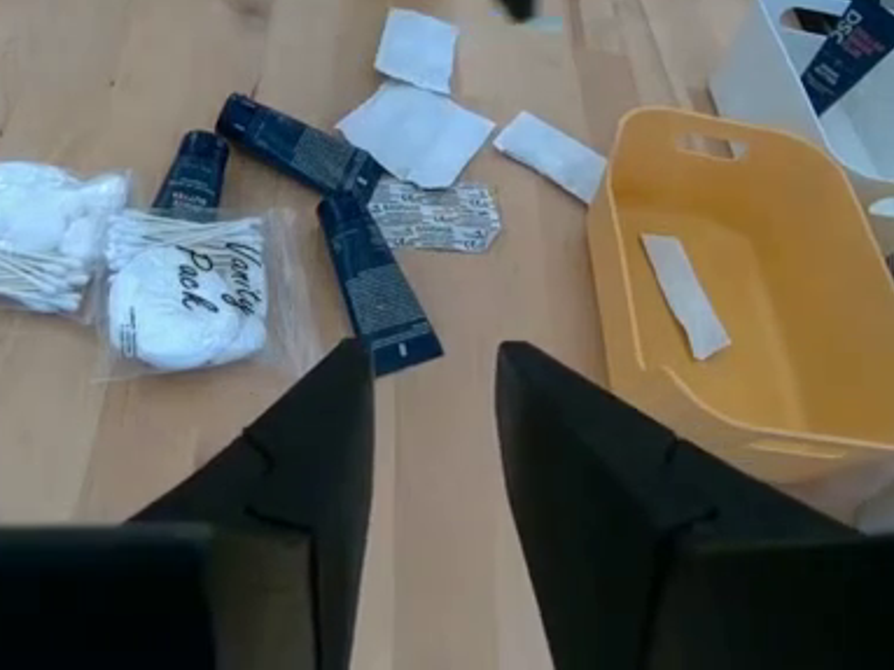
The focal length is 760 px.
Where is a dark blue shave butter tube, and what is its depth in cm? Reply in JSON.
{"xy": [388, 318], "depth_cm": 40.3}
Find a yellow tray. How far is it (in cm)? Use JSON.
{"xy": [813, 400], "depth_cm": 42.6}
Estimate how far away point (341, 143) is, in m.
0.467
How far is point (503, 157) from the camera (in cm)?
51.1
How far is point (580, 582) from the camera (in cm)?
7.6
